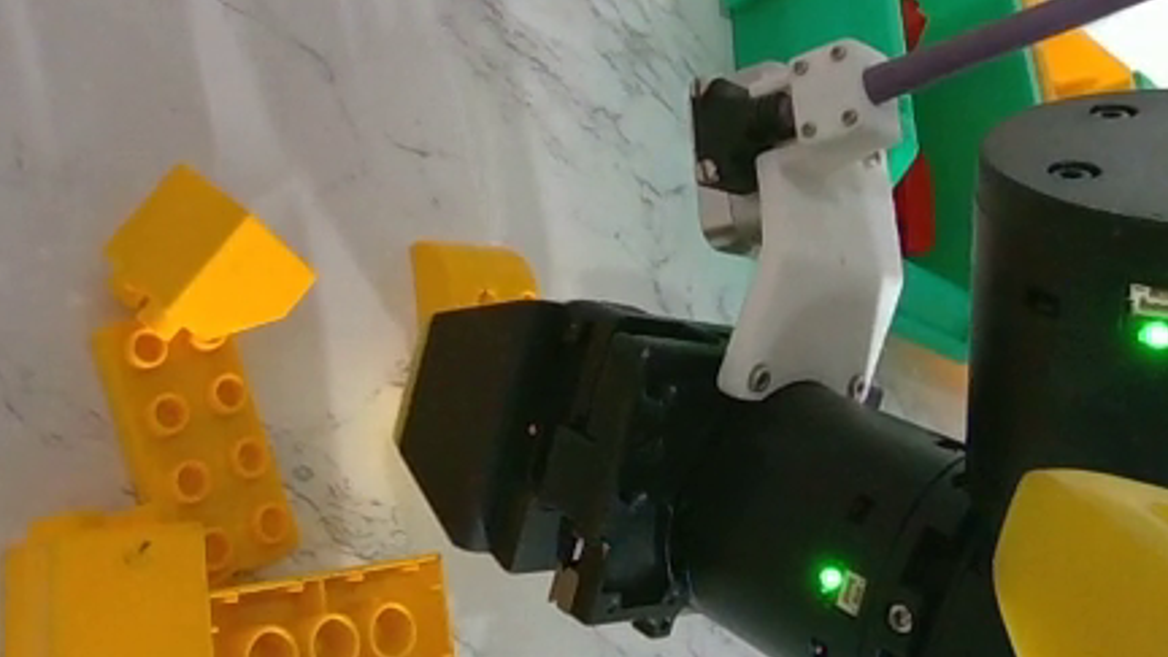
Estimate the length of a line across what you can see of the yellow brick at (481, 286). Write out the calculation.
Actual size ≈ 3.7 cm
Opposite edges: (415, 290), (537, 284)
Size in the image = √((537 − 415)² + (290 − 284)²) = 122 px
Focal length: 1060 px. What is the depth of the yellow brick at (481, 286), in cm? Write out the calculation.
Depth = focal length × actual size ÷ size in the image = 1060 × 3.7 ÷ 122 = 32.1 cm
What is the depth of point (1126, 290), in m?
0.134
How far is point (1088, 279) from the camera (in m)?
0.137
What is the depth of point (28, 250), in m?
0.248
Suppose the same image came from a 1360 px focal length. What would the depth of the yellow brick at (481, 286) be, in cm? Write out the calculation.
Depth = focal length × actual size ÷ size in the image = 1360 × 3.7 ÷ 122 = 41.2 cm
